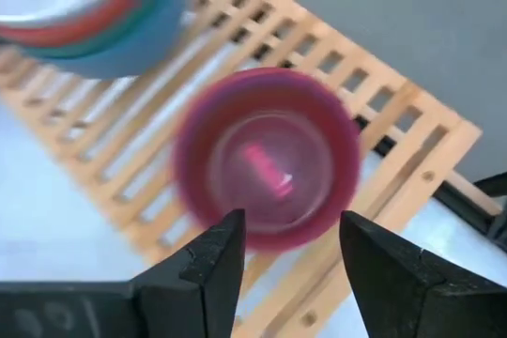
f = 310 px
- forward gap from fingertips along the tool axis to the magenta bowl seen at (267, 161) (centimetres): 8.8
